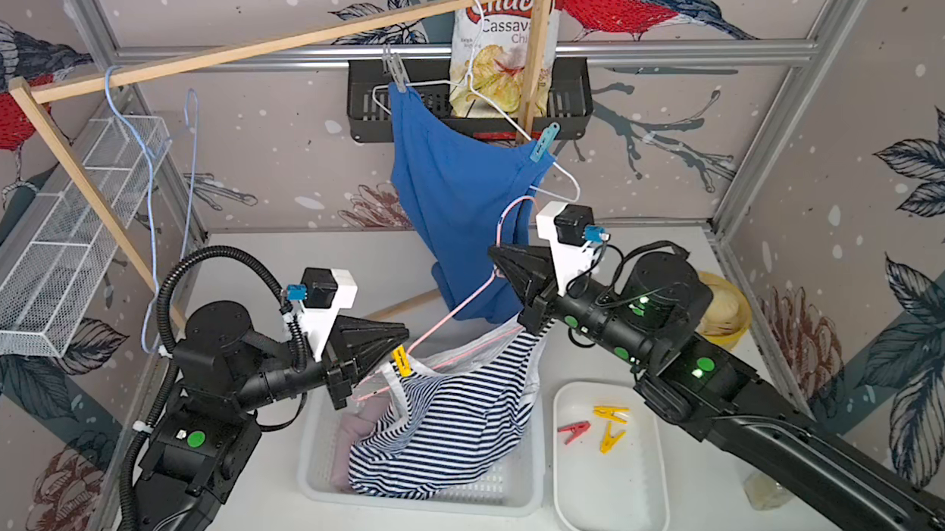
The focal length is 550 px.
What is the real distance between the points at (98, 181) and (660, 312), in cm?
85.0
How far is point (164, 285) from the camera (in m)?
0.45
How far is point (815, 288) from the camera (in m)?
0.98
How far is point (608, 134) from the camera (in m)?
1.13
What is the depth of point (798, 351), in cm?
104.3
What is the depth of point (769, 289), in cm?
112.8
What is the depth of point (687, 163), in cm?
120.0
